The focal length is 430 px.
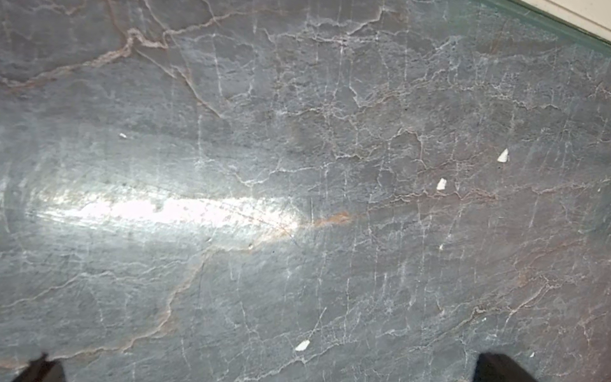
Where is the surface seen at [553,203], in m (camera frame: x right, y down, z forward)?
(0.175, 0.006, 0.323)

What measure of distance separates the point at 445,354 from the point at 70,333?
0.258 meters

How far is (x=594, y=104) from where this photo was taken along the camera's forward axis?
295mm

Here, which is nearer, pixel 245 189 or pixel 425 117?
pixel 245 189

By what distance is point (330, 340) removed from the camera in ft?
0.869

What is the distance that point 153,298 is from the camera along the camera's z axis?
19.1 centimetres

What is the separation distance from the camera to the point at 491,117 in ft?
0.823

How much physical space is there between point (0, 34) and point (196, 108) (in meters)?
0.068

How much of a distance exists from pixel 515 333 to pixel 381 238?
0.198 m

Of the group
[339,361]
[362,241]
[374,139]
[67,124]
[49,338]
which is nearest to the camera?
[67,124]

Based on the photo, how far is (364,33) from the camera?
18.5 cm

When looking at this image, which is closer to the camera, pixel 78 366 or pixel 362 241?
pixel 78 366

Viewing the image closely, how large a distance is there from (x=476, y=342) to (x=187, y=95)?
0.296m

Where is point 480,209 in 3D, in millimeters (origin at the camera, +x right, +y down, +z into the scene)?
(109, 9, 283)

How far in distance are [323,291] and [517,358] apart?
0.794 ft

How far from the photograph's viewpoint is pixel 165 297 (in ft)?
0.637

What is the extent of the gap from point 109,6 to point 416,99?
14.8 cm

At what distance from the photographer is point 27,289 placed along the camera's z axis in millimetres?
161

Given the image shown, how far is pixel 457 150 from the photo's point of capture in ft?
0.815

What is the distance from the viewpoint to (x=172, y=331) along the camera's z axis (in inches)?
8.04

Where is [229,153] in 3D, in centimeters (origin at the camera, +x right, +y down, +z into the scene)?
(-3.3, -1.5, 17.8)

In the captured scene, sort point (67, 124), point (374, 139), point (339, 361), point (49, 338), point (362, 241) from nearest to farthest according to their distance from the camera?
1. point (67, 124)
2. point (49, 338)
3. point (374, 139)
4. point (362, 241)
5. point (339, 361)
